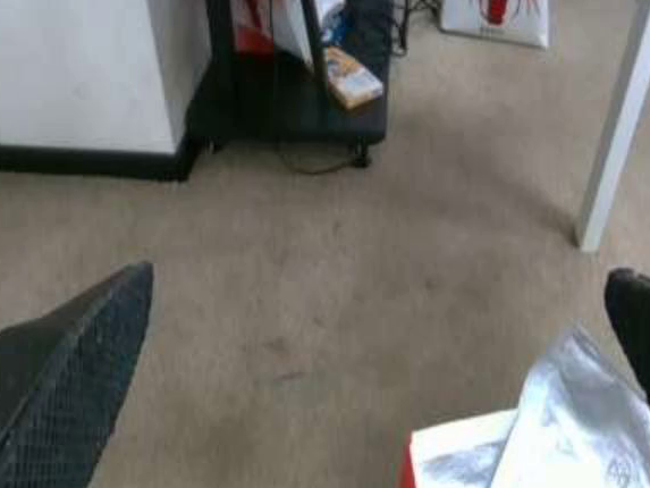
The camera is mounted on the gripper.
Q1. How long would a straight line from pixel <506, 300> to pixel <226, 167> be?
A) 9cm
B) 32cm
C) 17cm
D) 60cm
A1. D

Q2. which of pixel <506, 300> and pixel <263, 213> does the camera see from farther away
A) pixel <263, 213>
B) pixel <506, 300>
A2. A

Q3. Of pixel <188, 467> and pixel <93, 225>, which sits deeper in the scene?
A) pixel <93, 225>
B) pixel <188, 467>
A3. A

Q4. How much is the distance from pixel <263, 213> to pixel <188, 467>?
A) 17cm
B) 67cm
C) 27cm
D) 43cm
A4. D

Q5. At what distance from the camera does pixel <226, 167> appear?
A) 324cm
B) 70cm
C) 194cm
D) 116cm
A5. D

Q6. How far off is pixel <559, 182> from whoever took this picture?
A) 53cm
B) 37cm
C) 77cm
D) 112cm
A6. D

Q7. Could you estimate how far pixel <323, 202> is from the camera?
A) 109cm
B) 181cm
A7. A

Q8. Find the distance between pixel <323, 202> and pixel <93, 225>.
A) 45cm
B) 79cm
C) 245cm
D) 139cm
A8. A

